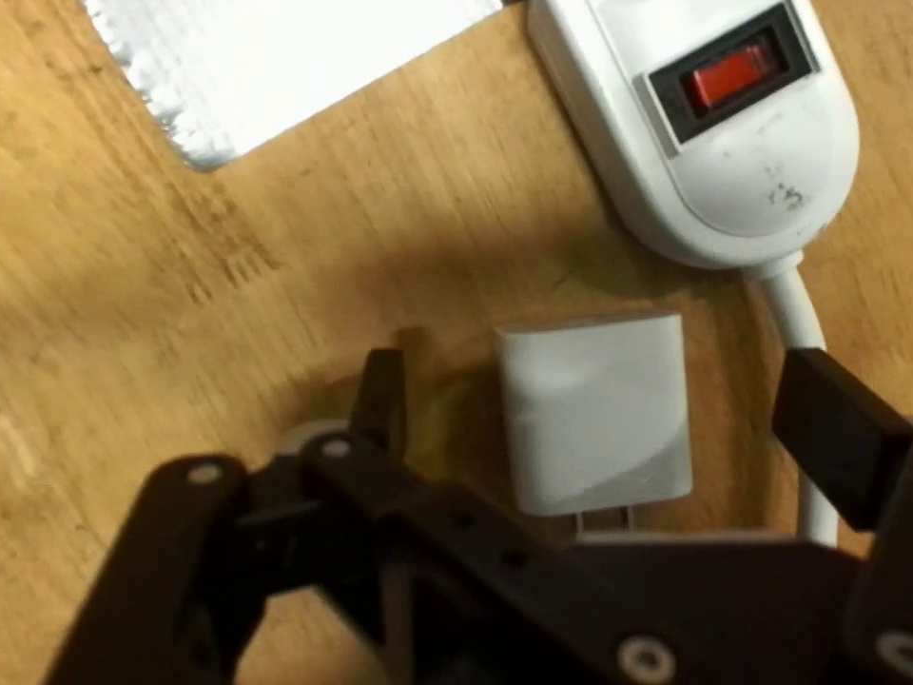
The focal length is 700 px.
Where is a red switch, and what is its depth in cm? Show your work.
Pixel: (734, 76)
Edge pixels: (689, 97), (775, 50)
Size in the image = sqrt((775 - 689)**2 + (97 - 50)**2) = 98 px
Real size ~ 2.0 cm
Distance from the camera = focal length * real size / size in the image = 700 * 2.0 / 98 = 14.3 cm
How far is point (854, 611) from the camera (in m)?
0.076
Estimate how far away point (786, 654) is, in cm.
8.1
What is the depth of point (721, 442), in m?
0.186
